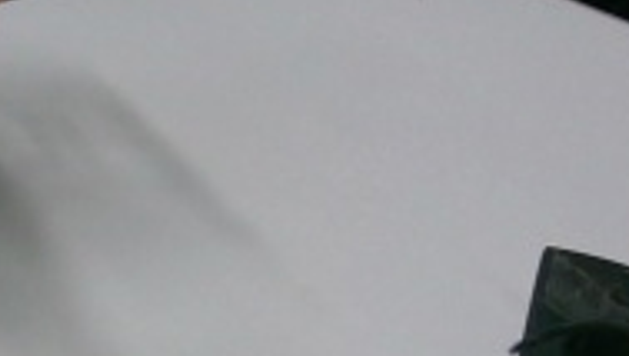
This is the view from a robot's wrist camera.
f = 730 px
Looking at this photo, what's the depth of the point at (x=544, y=34)?
0.553 meters.

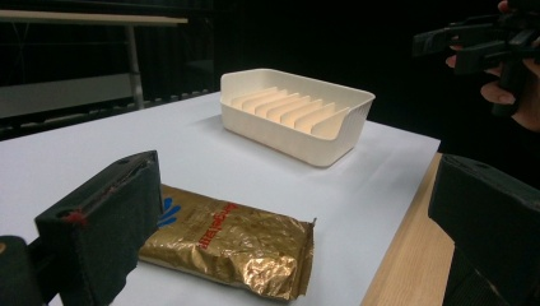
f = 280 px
Looking at this photo, what's the depth of the point at (x=291, y=140)?
0.404 meters.

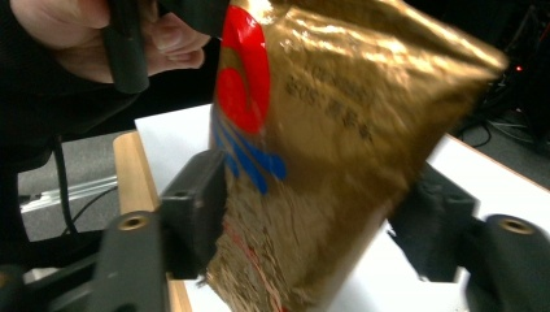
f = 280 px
Looking at this photo, what's the depth of the point at (x=490, y=92)?
1.573 meters.

